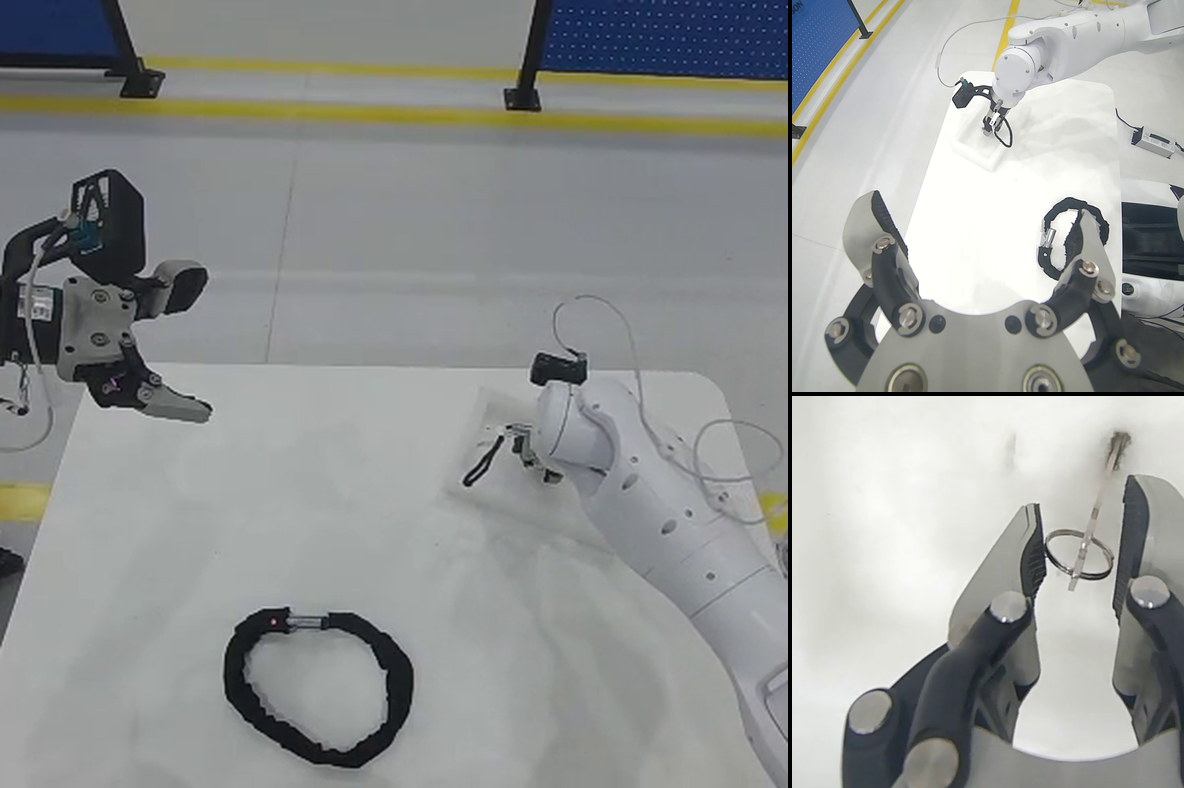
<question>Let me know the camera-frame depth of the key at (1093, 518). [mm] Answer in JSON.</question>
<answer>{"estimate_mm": 140}</answer>
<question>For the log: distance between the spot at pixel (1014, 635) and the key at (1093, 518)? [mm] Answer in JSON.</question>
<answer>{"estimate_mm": 73}</answer>
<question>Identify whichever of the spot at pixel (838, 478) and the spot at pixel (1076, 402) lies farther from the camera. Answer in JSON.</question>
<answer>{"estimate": "spot at pixel (838, 478)"}</answer>
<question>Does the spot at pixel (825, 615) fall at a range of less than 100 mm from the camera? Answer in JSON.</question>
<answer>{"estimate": false}</answer>
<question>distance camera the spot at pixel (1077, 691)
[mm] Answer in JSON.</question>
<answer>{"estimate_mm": 212}</answer>
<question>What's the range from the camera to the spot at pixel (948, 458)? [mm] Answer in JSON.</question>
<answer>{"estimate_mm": 145}</answer>
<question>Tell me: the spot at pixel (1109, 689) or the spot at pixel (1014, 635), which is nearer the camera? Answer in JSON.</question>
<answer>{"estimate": "spot at pixel (1014, 635)"}</answer>
